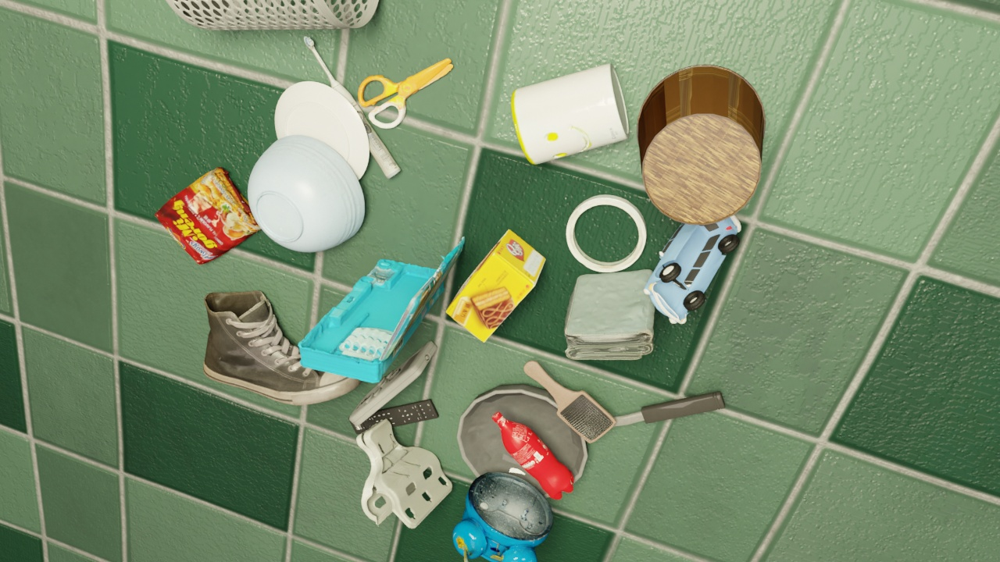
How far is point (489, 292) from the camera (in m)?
0.831
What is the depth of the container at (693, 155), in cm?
69.4
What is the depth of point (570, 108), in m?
0.714
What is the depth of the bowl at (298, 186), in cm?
87.1
